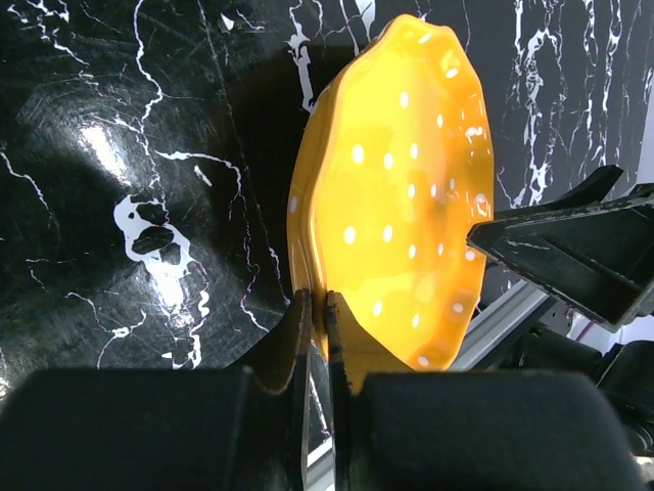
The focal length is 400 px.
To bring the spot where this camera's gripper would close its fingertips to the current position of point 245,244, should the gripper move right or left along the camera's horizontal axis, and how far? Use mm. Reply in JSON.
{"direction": "left", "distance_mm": 40}

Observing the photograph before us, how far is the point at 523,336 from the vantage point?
1.330 ft

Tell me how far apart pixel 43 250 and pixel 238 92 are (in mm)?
102

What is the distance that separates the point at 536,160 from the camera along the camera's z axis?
0.350 m

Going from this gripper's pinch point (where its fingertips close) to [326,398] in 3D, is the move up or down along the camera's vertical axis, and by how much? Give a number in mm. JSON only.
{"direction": "down", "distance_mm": 80}

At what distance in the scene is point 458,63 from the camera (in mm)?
209

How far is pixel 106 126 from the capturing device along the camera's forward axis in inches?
5.97

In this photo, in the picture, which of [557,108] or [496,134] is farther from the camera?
[557,108]

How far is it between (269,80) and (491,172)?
15.3 centimetres

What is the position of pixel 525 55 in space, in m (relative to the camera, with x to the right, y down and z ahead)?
(0.151, -0.148, 0.301)

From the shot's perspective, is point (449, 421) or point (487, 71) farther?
point (487, 71)

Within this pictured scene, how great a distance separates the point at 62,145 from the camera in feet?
0.475

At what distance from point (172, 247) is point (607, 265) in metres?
0.208

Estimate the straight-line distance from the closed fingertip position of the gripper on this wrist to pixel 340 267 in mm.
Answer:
38

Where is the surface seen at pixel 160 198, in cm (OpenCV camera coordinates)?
(-7.2, -2.2, 17.1)

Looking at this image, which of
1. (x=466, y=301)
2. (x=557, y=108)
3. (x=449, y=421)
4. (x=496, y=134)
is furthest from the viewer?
(x=557, y=108)

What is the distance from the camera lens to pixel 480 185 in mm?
258

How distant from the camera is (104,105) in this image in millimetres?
149

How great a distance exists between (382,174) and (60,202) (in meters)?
0.140

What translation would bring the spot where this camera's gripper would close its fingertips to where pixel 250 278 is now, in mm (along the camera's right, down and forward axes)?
(-38, -4, 58)

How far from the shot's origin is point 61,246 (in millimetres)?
153

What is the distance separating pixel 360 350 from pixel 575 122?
0.394 meters

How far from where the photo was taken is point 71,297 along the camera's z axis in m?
0.159

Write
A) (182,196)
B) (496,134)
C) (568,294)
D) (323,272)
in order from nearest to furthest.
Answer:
(323,272) < (182,196) < (568,294) < (496,134)

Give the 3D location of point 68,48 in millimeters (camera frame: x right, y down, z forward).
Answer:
(-91, -71, 139)

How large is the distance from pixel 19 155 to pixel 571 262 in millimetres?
241

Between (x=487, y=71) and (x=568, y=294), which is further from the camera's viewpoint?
(x=487, y=71)
